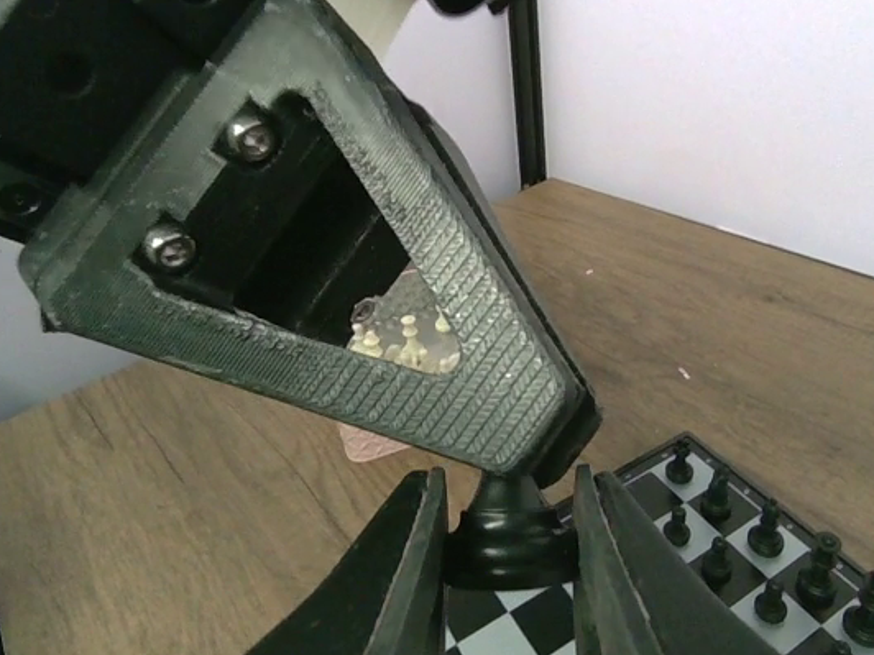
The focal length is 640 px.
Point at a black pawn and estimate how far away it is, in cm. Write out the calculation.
Pixel: (766, 540)
Edge pixels: (765, 504), (765, 557)
Span in pixels = 557 - 504 = 53 px
True span ≈ 3.0 cm
Depth = focal length * true span / span in pixels = 640 * 3.0 / 53 = 36.2 cm
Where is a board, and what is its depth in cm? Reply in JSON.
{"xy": [518, 631], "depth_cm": 33.3}
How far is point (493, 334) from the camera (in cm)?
8.5
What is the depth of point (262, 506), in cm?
44.1
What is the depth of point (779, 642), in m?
0.316
